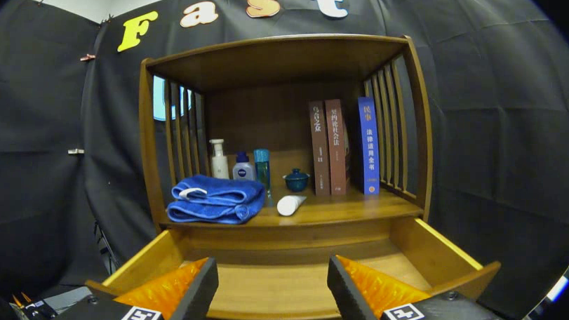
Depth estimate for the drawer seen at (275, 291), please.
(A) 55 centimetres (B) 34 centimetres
B
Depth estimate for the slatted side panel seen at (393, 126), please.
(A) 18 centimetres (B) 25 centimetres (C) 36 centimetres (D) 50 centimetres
D
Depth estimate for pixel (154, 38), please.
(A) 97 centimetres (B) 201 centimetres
A
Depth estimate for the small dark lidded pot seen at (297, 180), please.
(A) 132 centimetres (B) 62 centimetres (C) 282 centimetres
B
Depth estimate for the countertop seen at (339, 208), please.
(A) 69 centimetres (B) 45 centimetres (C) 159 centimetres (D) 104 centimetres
B
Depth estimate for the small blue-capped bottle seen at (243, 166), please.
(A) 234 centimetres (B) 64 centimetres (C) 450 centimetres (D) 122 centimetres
B
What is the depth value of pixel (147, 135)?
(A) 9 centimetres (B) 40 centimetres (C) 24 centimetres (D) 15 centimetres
B
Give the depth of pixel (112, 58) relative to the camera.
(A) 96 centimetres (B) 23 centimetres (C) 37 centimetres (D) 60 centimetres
A
